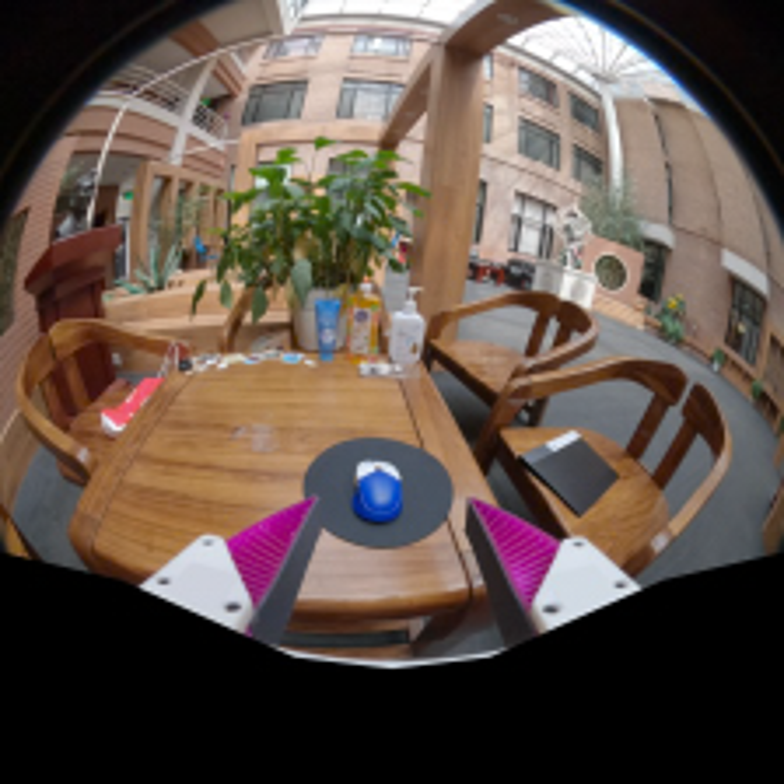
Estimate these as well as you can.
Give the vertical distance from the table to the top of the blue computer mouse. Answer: 1.7 inches
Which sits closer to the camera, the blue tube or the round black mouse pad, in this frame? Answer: the round black mouse pad
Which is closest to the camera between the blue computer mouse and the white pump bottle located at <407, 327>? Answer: the blue computer mouse
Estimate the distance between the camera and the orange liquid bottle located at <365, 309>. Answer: 28.5 inches
